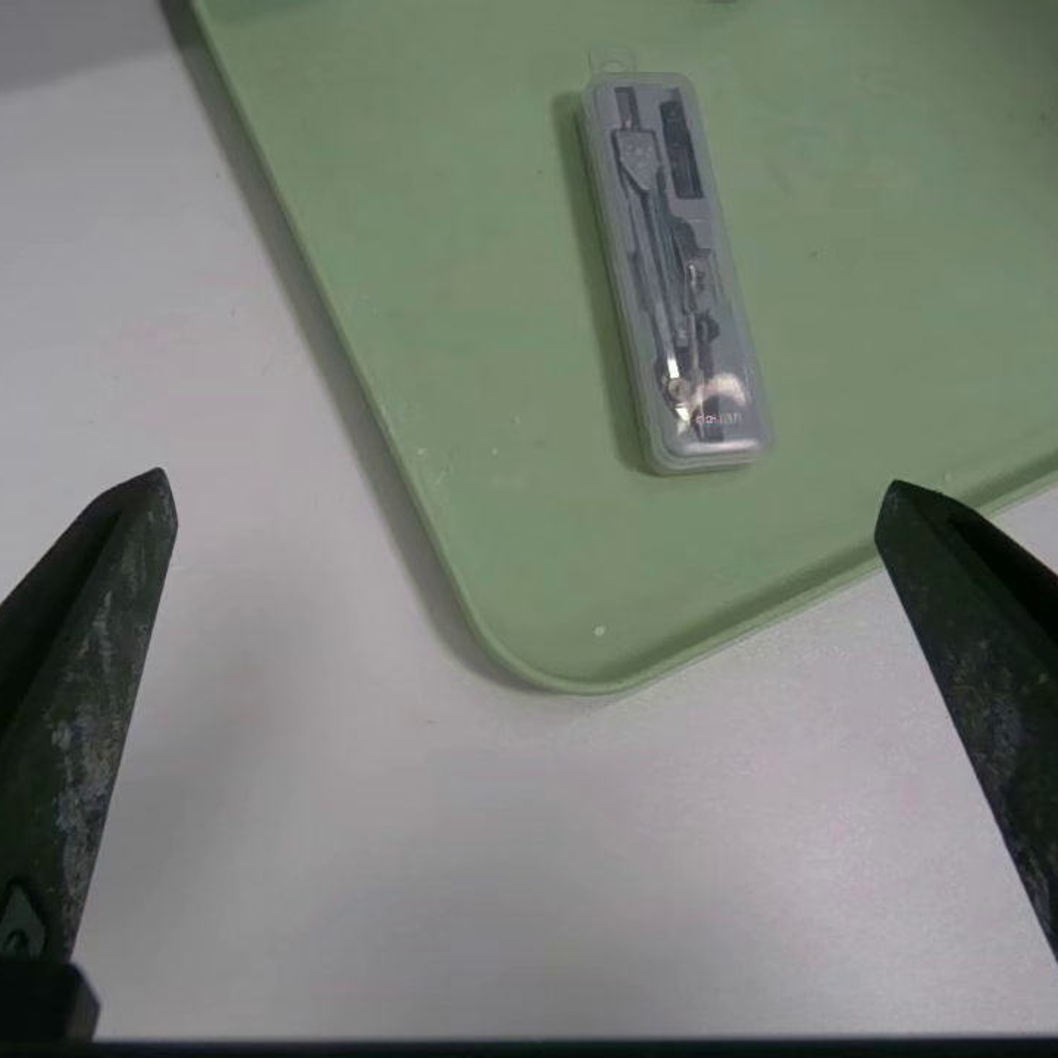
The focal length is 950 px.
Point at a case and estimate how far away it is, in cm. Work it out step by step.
Location: (679, 274)
Endpoints: (609, 273), (728, 251)
Apparent size = sqrt((728 - 609)^2 + (273 - 251)^2) = 121 px
True size ≈ 3.7 cm
Depth = focal length * true size / apparent size = 950 * 3.7 / 121 = 29.0 cm
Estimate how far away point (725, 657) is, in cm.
26.3
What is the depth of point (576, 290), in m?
0.28
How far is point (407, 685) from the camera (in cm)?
24.6
